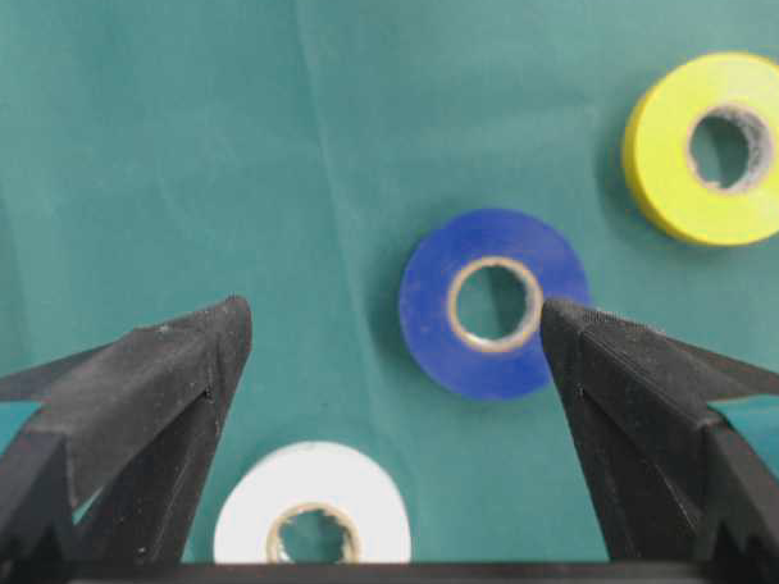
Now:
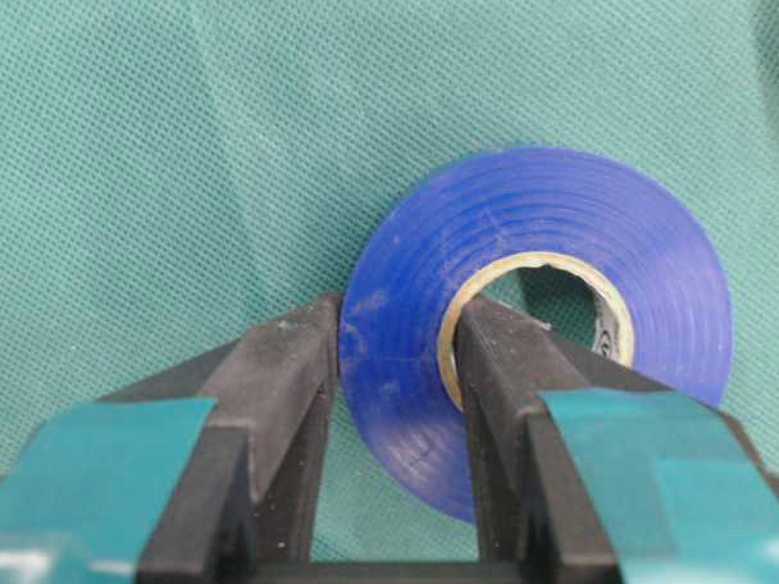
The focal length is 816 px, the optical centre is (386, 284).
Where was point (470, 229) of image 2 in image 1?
[455, 253]
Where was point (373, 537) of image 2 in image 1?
[404, 426]
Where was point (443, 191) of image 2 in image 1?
[443, 236]
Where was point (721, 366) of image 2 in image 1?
hidden
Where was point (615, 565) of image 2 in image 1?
on the gripper
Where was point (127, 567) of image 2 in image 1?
moved
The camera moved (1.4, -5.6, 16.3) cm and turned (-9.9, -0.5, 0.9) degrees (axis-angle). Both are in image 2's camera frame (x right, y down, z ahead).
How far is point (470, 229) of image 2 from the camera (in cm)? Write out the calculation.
Same point in image 1: (455, 253)
Lens distortion: small
With the camera's turn undone = (455, 253) rotated by (9.9, 0.5, -0.9) degrees = (462, 108)
Parallax in y = 108 - 229 = -121 px
Pixels from centre = 108 - 284 = -176 px
Depth = (focal length * move down - pixels from centre * move ahead) / parallax = (816 * (-5.6) - (-176) * 16.3) / (-121) = (-4569.6 - (-2868.8)) / (-121) = -1700.8 / (-121) = 14.1 cm
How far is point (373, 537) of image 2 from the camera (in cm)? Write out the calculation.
Same point in image 1: (404, 426)
Lens distortion: small
With the camera's turn undone = (404, 426) rotated by (9.9, 0.5, -0.9) degrees = (412, 283)
Parallax in y = 283 - 537 = -254 px
Pixels from centre = 283 - 284 = -1 px
Depth = (focal length * move down - pixels from centre * move ahead) / parallax = (816 * (-5.6) - (-1) * 16.3) / (-254) = (-4569.6 - (-16.3)) / (-254) = -4553.3 / (-254) = 17.9 cm
